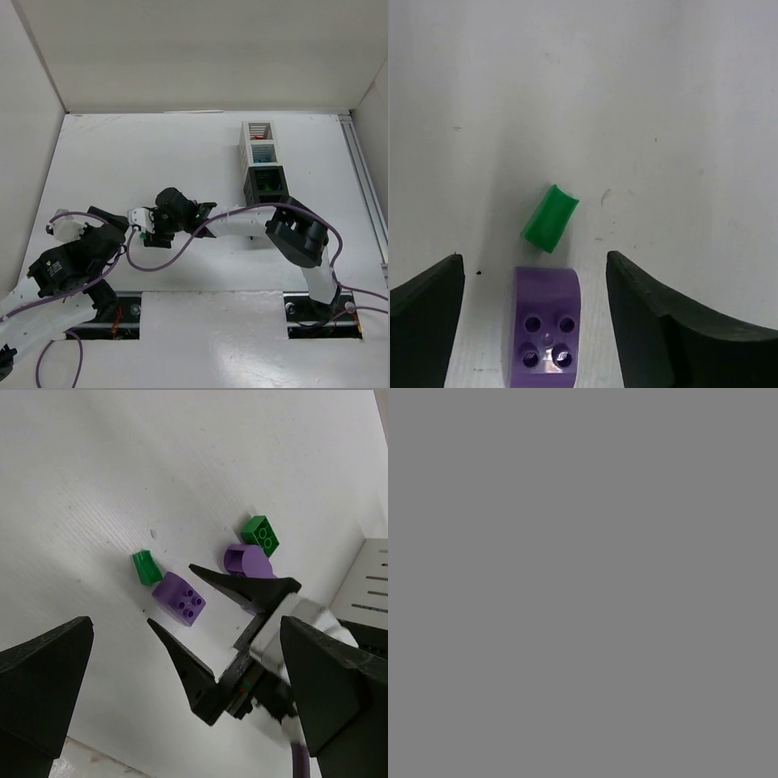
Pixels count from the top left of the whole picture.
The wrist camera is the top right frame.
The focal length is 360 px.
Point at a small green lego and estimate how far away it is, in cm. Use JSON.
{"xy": [550, 218], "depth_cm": 17.6}
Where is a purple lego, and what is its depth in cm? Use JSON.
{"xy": [544, 330], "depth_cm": 16.6}
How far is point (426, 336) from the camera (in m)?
0.103
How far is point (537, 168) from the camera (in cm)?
18.9
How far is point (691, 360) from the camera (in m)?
0.063
